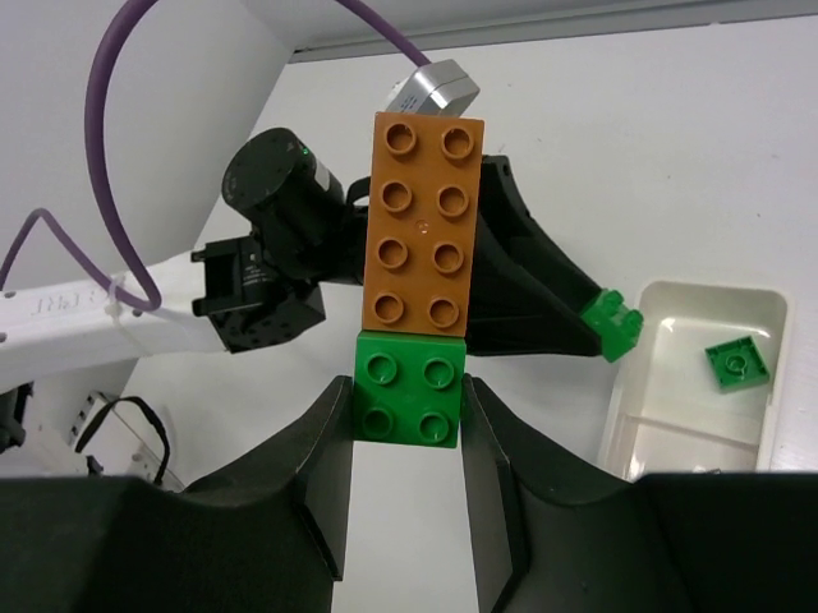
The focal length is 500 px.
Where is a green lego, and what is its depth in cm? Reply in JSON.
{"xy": [407, 373], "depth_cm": 14.3}
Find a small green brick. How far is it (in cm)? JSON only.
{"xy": [736, 363], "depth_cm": 36.6}
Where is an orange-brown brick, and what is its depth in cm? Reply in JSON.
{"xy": [427, 158], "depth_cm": 14.0}
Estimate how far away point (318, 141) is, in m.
0.790
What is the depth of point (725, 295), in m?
0.356
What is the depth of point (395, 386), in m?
0.143
